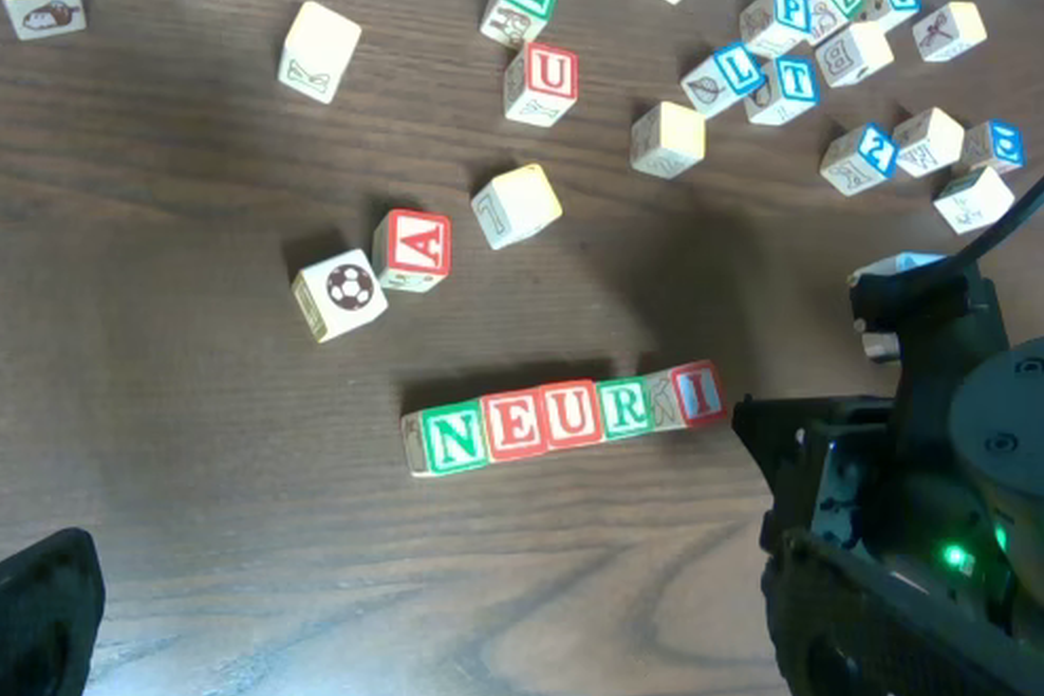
Q: Let me check the distance from the blue-faced cube @ (787,96) to the yellow-faced cube @ (668,127).
A) 3.2 cm
B) 10.2 cm
C) 4.7 cm
D) 6.9 cm
A: B
Q: I'd like the distance from the camera to the yellow-faced cube @ (668,127).
A) 20.3 cm
B) 10.7 cm
C) 38.6 cm
D) 5.6 cm
A: C
Q: Planning a pinch grasp on the blue-faced cube @ (787,96): how wide is it?
A) 2.3 cm
B) 5.9 cm
C) 3.7 cm
D) 9.5 cm
A: C
Q: Determine the physical width of the yellow-faced cube @ (668,127).
A) 2.4 cm
B) 4.0 cm
A: B
Q: please estimate depth for the blue-faced cube @ (787,96)
A) 42.5 cm
B) 80.2 cm
A: A
